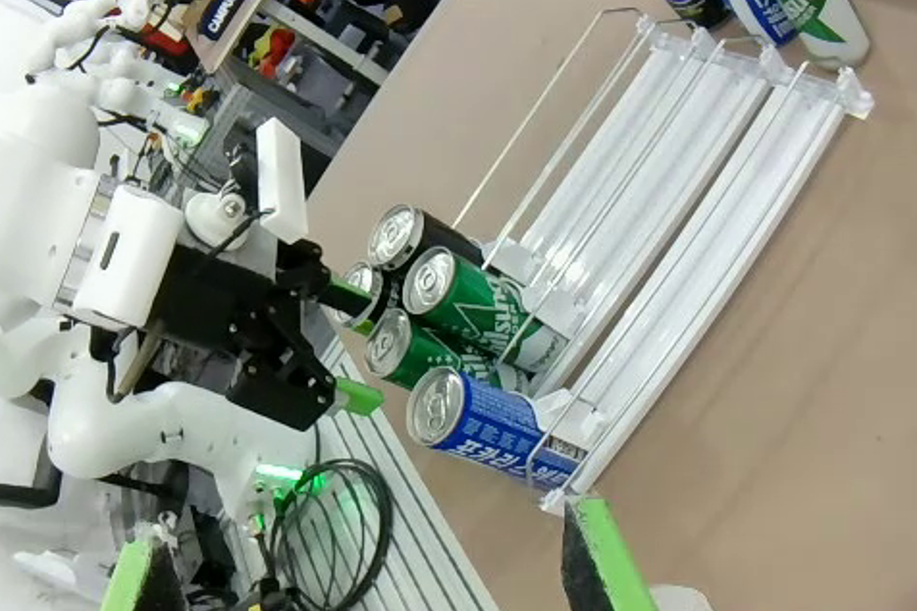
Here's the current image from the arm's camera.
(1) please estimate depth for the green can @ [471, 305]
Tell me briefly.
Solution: Maybe 48.3 cm.
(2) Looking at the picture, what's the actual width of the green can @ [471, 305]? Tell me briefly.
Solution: Somewhere near 5.5 cm.
